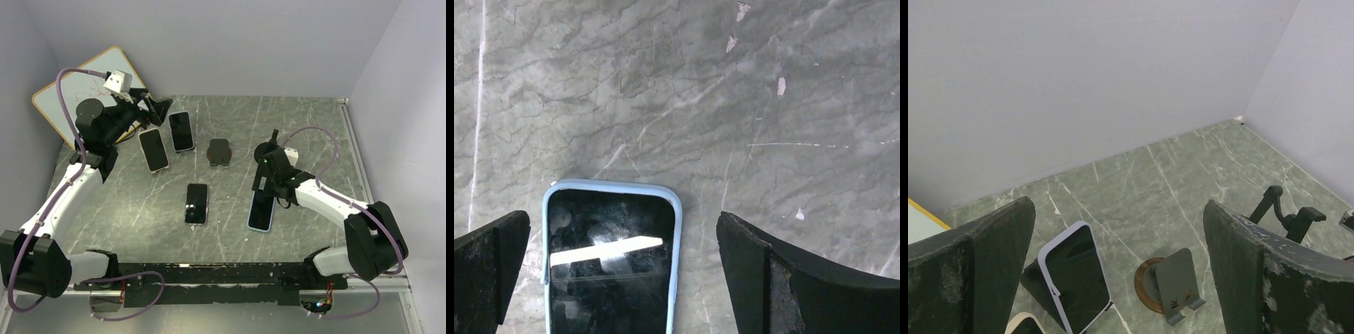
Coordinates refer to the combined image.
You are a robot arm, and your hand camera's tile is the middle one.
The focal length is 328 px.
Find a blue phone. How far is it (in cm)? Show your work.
Position in the image: (611, 301)
Edges: (542, 269), (677, 272)
Span in pixels = sqrt((677 - 542)^2 + (272 - 269)^2) = 135 px
Actual span: about 8.0 cm
Distance = focal length * actual span / span in pixels = 328 * 8.0 / 135 = 19.4 cm
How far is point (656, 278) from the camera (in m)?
0.18
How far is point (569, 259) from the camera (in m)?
0.19
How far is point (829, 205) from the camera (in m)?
0.17
